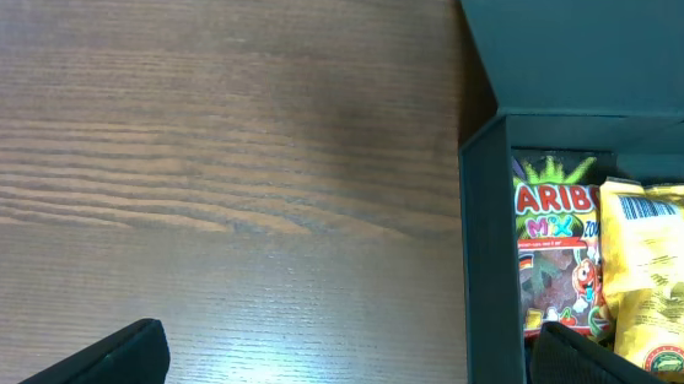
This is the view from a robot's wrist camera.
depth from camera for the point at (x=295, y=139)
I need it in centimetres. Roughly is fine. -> 31 cm
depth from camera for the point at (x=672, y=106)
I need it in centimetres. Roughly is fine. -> 24 cm
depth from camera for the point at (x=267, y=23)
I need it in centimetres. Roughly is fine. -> 33 cm
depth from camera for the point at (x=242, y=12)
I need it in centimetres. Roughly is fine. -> 33 cm
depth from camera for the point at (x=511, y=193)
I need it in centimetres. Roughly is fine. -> 22 cm
